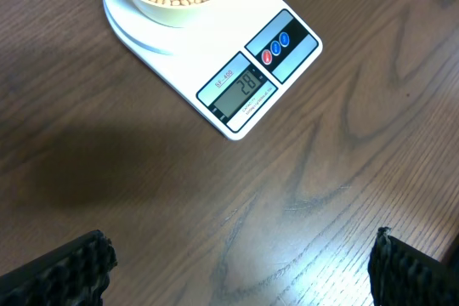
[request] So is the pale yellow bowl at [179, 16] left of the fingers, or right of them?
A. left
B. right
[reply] A
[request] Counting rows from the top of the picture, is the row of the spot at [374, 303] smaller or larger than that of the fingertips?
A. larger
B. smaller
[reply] A
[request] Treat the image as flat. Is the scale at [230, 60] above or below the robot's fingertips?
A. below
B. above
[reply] B
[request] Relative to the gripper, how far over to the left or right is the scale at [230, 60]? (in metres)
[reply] 0.013 m left.
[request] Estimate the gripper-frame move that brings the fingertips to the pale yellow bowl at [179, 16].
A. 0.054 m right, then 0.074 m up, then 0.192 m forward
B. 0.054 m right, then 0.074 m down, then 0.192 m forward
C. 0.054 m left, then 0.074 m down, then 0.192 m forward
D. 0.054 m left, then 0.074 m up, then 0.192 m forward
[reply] D
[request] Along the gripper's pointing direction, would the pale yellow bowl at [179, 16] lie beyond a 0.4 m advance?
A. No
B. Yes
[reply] A
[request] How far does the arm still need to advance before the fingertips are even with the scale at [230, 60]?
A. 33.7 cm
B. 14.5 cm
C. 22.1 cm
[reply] C
